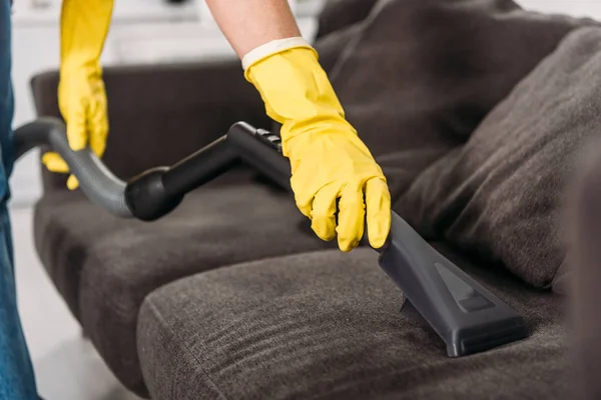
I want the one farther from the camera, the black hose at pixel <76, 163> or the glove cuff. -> black hose
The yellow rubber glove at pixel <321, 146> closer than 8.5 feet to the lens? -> yes
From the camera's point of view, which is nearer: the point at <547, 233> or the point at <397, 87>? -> point at <547, 233>
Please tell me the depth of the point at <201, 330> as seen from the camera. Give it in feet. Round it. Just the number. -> 5
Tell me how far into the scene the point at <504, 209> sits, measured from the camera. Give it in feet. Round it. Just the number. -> 5
